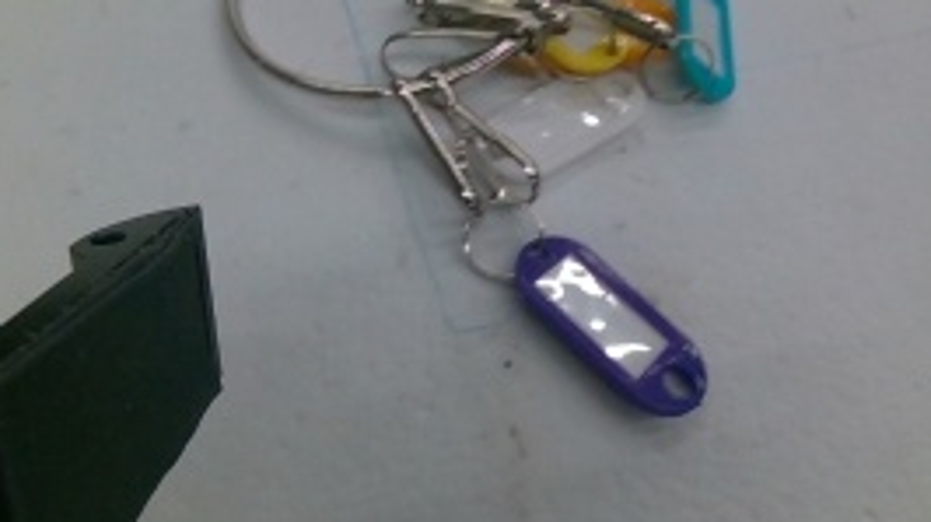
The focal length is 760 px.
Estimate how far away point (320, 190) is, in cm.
17.4
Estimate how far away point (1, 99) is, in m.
0.176
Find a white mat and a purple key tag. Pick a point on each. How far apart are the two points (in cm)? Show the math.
White mat: pixel (22, 40), depth ≈ 18.5 cm
Purple key tag: pixel (610, 324), depth ≈ 16.3 cm
Offset across the image ≈ 15.5 cm
Depth offset = 18.5 - 16.3 = 2.2 cm
Distance = √(offset across the image² + depth offset²) = √(15.5² + 2.2²) = 15.7 cm
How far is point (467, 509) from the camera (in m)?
0.144
